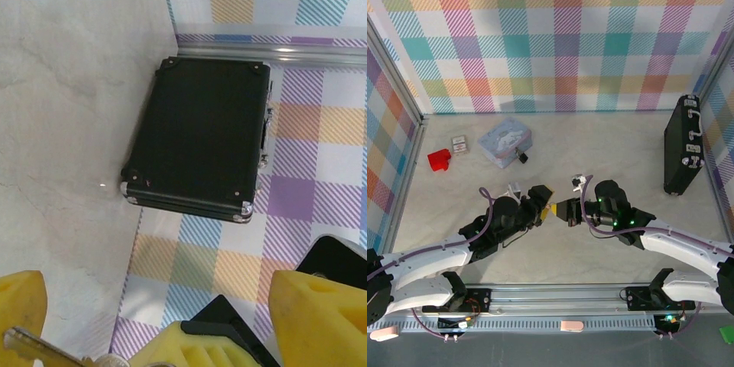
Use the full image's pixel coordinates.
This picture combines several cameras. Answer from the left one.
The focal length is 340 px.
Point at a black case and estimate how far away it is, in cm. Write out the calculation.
Pixel: (198, 138)
Endpoints: (138, 122), (268, 145)
Apparent size = √((268 − 138)² + (145 − 122)²) = 132 px
Real size ≈ 22.6 cm
Depth = focal length × real size ÷ apparent size = 340 × 22.6 ÷ 132 = 58.2 cm
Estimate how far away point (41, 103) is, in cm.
33.1
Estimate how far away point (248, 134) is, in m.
0.54
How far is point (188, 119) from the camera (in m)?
0.58
